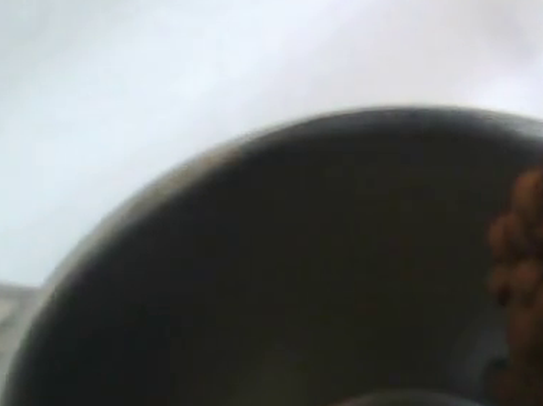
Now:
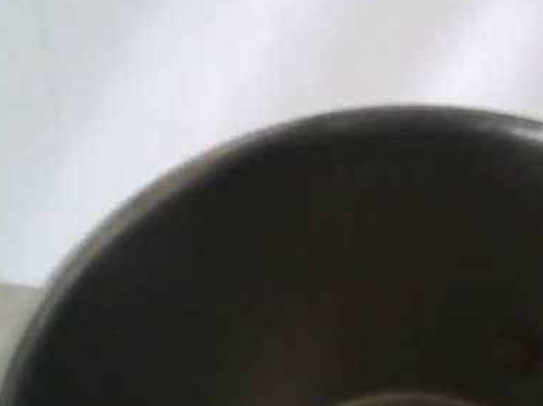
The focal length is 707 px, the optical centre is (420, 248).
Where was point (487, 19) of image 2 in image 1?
[483, 103]
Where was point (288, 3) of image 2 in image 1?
[307, 22]
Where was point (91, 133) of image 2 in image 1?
[66, 72]
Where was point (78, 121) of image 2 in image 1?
[57, 57]
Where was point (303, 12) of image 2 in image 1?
[317, 35]
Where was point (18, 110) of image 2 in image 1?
[0, 24]
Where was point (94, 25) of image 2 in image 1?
out of view
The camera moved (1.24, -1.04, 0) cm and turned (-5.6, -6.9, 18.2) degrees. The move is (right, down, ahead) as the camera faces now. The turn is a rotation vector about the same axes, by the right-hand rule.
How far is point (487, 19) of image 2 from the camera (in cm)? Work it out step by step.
Match in image 1: (483, 103)
Lens distortion: small
With the camera's turn undone = (483, 103) rotated by (5.6, 6.9, -18.2) degrees = (510, 1)
Parallax in x = 510 − 487 = 23 px
Pixels from centre = 510 − 420 = 90 px
Depth = (focal length × move right − pixels from centre × move ahead) / parallax = (707 × 1.24 − 90 × 0) / 23 = (876.68 − 0) / 23 = 876.68 / 23 = 38.1 cm
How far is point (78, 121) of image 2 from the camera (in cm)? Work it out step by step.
Match in image 1: (57, 57)
Lens distortion: too large to triangulate
Estimated depth ≈ 36.7 cm
